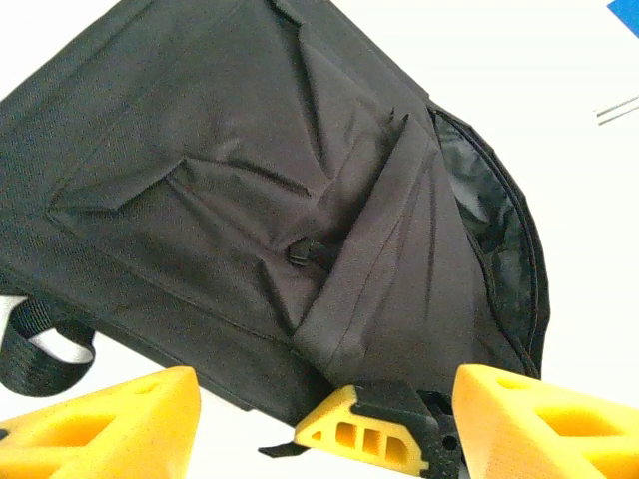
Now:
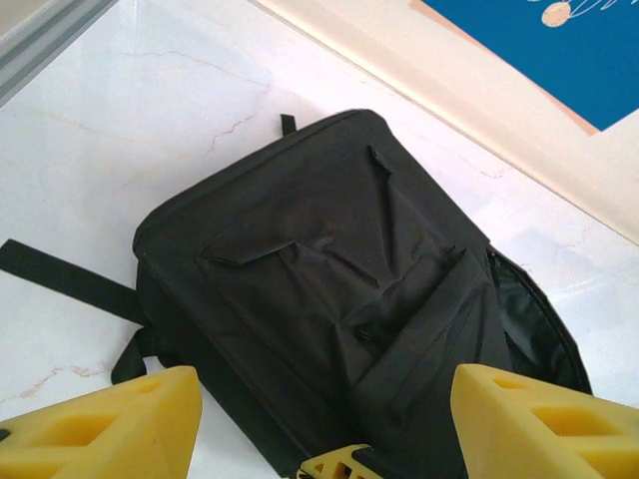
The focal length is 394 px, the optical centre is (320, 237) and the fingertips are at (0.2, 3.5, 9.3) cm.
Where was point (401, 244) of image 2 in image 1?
[331, 128]
